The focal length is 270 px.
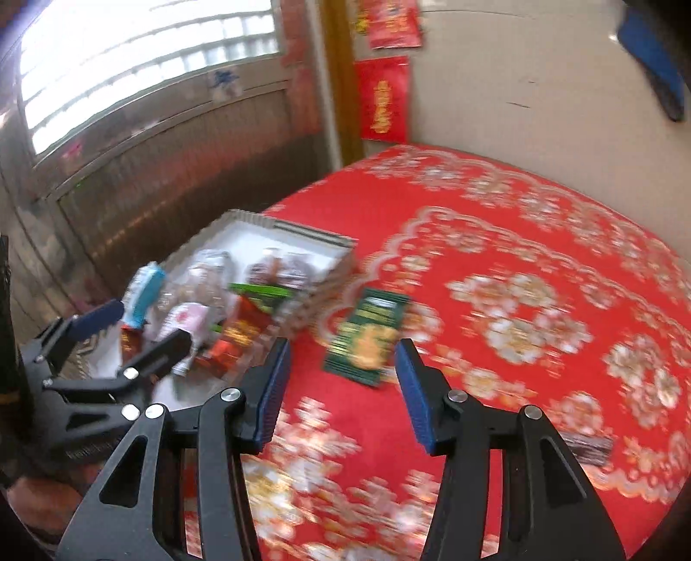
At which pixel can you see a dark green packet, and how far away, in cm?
[367, 337], 22.2 cm

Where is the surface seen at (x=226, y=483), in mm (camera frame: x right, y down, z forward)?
(-26, 45, 43)

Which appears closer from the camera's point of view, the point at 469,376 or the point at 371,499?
the point at 371,499

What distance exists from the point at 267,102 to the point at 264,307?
1.826 ft

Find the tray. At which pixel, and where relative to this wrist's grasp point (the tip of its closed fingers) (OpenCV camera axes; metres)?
(302, 231), offset (-0.048, -0.098, 0.185)

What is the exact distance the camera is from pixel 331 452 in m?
0.165

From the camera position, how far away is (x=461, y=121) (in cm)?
51.8

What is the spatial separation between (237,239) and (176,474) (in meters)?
0.358

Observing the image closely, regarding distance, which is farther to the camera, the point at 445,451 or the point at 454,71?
the point at 454,71

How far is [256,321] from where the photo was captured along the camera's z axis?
21.7cm

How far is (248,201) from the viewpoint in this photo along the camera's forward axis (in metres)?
0.624

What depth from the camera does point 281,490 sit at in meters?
0.145

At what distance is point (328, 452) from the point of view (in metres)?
0.165

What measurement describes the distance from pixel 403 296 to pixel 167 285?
259 mm

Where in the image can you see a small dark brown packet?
[587, 449]

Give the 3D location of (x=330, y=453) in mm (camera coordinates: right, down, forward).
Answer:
(-8, 124, 165)

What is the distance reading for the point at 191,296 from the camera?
263 millimetres

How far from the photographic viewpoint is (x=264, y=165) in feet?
2.009

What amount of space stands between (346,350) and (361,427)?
0.217 ft

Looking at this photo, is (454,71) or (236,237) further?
(454,71)
